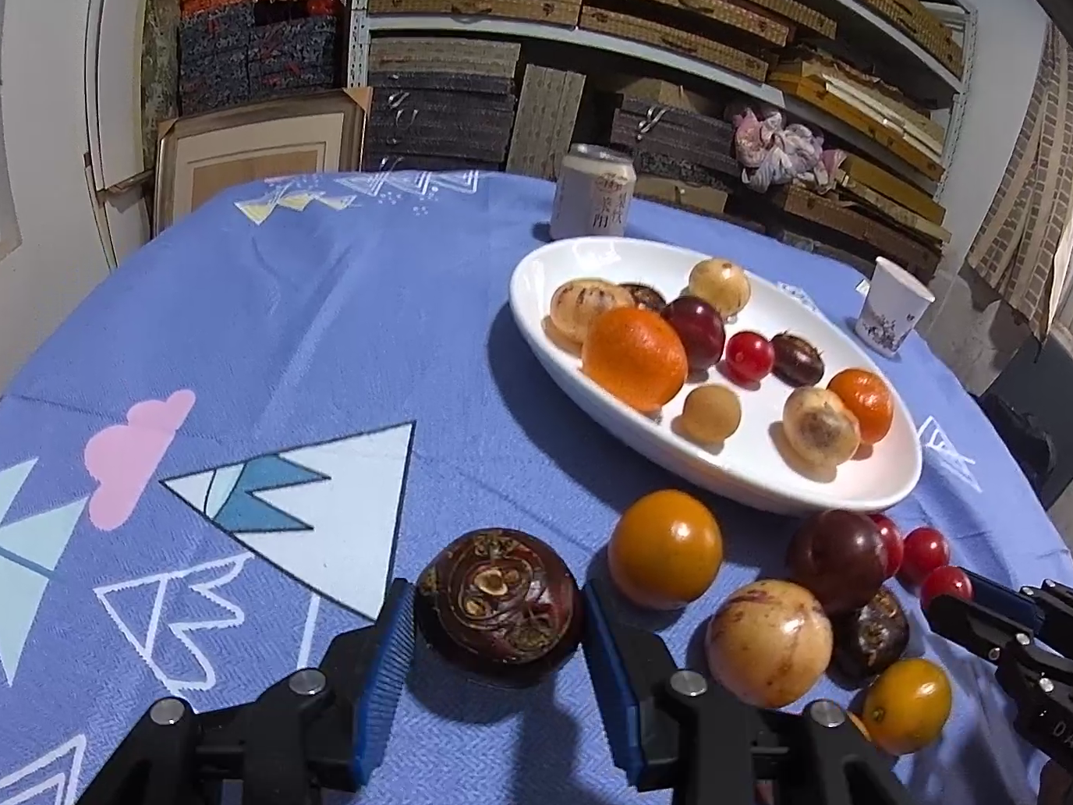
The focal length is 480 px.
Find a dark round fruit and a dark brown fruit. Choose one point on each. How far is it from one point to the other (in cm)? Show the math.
Dark round fruit: at (496, 599), depth ~ 10.3 cm
Dark brown fruit: at (869, 637), depth ~ 13.1 cm
Difference across the image ~ 14.3 cm
Depth difference = 13.1 - 10.3 = 2.8 cm
Straight-line distance = sqrt(difference across the image**2 + depth difference**2) = sqrt(14.3**2 + 2.8**2) = 14.6 cm
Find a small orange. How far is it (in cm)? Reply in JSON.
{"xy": [635, 356], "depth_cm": 18.4}
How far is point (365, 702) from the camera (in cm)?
7.3
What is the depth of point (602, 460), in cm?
20.2
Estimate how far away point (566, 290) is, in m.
0.23
